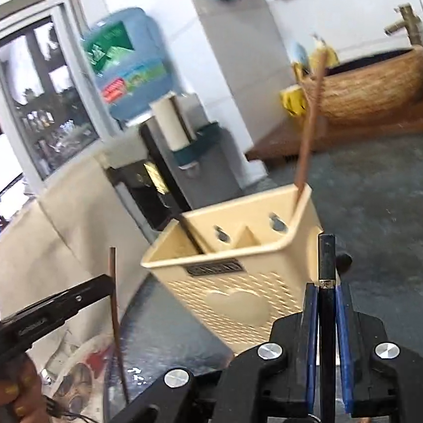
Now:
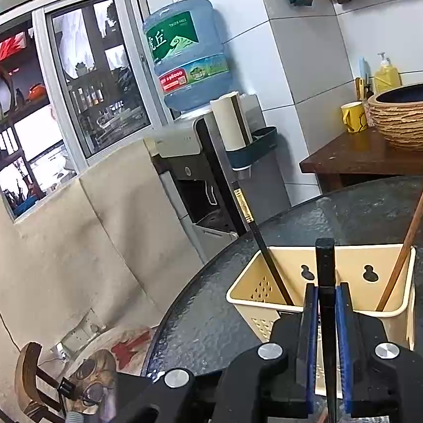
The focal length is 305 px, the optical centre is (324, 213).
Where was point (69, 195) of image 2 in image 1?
[30, 219]
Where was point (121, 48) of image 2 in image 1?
[64, 68]
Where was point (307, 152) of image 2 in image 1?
[251, 140]
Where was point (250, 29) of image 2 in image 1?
[183, 30]
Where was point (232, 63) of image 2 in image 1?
[170, 66]
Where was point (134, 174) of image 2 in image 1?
[89, 189]
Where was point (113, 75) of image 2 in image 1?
[60, 96]
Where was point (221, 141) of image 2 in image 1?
[165, 142]
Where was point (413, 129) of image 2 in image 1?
[347, 100]
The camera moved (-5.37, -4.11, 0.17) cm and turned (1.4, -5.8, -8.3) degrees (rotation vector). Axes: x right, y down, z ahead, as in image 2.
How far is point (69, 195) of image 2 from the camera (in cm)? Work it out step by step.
In image 1: (30, 219)
Lens distortion: too large to triangulate
Estimated depth ≈ 78.7 cm
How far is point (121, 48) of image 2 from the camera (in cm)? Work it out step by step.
In image 1: (64, 68)
Lens distortion: too large to triangulate
Estimated depth ≈ 91.1 cm
